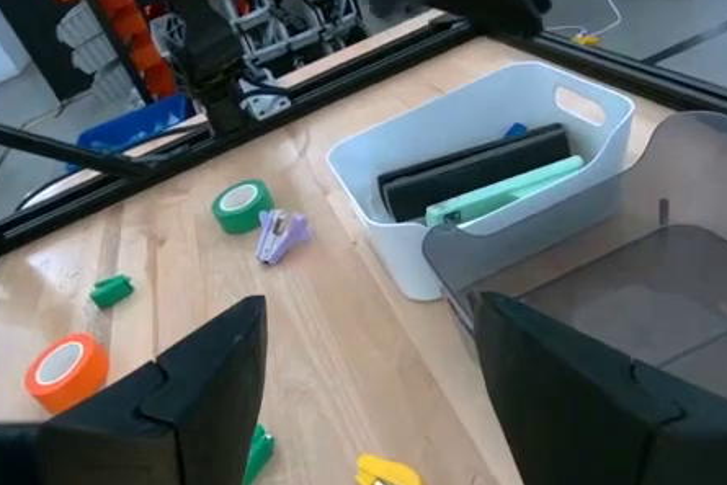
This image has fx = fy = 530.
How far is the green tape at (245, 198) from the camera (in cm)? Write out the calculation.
Actual size ≈ 5.9 cm
Edge pixels: (219, 223), (268, 190)
Size in the image = √((268 - 219)² + (223 - 190)²) = 59 px
Depth = focal length · actual size / size in the image = 530 · 5.9 / 59 = 53.0 cm
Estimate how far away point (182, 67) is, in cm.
63.7
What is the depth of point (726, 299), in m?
0.301
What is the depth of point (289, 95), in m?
0.734
